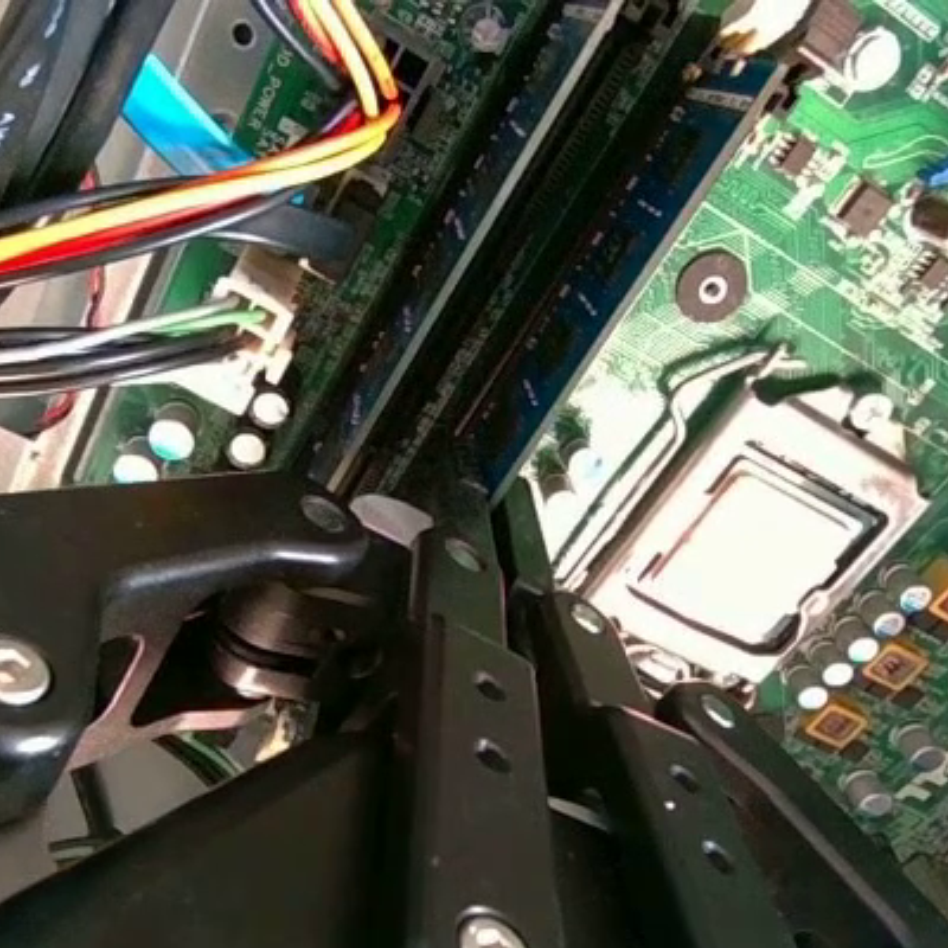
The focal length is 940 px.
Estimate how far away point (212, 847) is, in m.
0.07
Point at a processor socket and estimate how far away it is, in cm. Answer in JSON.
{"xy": [780, 508], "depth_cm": 17.4}
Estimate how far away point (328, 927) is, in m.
0.07
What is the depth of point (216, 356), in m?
0.13
